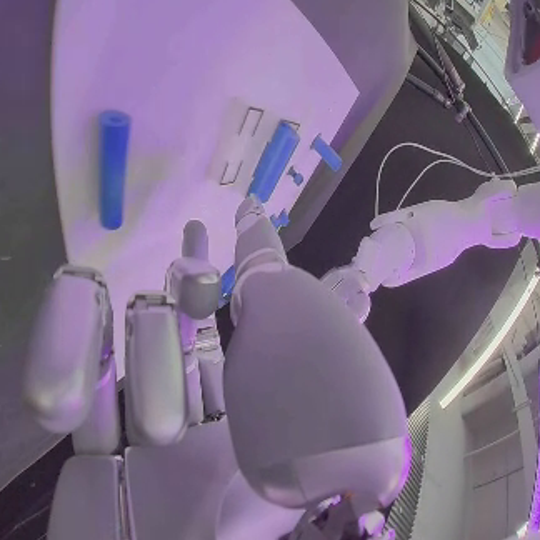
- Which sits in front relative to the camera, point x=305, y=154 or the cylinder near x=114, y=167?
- the cylinder near x=114, y=167
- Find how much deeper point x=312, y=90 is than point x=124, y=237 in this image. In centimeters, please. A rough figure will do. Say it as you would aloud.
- eight centimetres
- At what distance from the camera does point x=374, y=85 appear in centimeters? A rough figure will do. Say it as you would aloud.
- thirty-six centimetres
